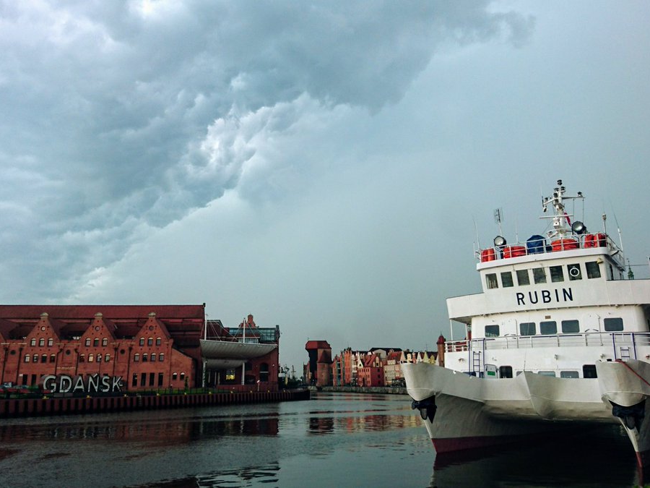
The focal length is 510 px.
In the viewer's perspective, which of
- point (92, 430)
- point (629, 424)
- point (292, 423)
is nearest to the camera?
point (629, 424)

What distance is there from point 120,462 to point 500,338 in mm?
15680

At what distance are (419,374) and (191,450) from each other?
42.3ft

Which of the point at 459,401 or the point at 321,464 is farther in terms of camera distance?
the point at 321,464

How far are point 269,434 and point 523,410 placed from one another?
1788 cm

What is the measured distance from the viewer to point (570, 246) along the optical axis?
69.1 feet

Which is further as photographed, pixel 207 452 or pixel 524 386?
pixel 207 452

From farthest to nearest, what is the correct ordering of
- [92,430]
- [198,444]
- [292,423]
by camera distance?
1. [292,423]
2. [92,430]
3. [198,444]

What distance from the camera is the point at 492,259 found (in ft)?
73.9

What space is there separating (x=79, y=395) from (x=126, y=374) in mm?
18211

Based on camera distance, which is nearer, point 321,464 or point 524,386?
point 524,386

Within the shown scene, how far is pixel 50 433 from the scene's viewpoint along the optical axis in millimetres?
29611

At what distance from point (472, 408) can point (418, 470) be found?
3105mm

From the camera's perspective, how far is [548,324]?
802 inches

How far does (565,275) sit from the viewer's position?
20501mm

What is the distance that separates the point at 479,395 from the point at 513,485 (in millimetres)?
2715

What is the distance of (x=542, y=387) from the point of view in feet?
51.4

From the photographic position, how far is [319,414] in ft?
162

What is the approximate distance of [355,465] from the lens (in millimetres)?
19566

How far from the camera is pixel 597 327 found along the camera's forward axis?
19.5 metres

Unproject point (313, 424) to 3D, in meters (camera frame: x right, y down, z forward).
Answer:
(-0.89, 13.50, 38.05)

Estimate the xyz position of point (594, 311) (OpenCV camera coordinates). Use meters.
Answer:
(10.13, 2.57, 19.84)

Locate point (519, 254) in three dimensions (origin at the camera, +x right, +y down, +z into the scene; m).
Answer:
(8.07, 0.45, 21.68)
